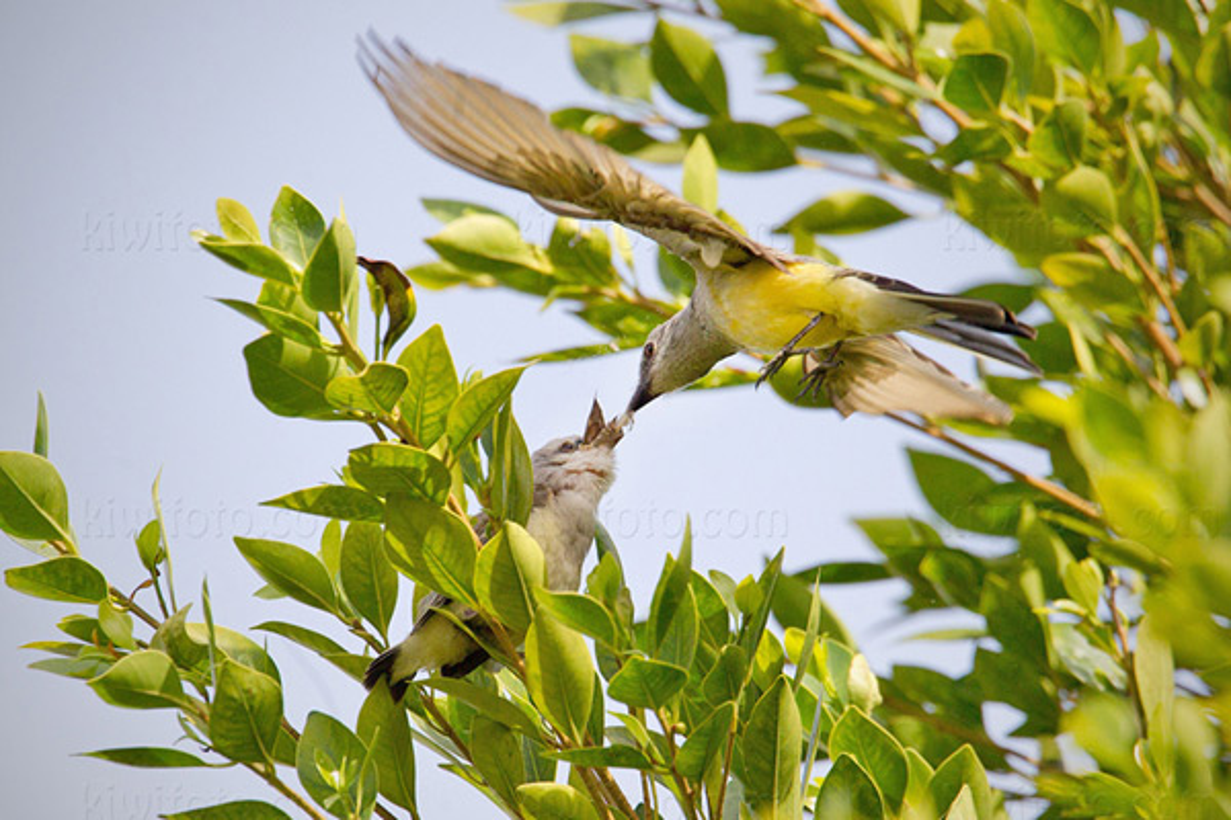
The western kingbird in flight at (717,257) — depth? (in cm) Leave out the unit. 63.8
